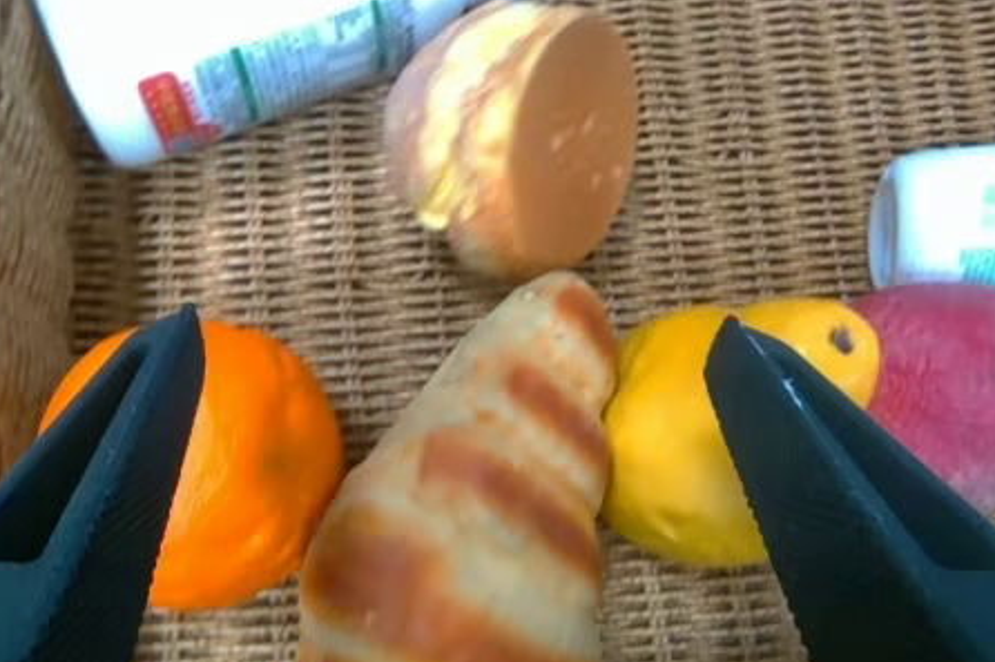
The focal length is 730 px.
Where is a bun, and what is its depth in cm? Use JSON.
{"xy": [518, 132], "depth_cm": 18.6}
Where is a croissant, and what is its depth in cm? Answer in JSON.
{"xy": [462, 544], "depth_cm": 15.7}
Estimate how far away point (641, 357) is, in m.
0.191
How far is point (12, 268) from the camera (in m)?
0.185
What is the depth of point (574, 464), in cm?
17.0
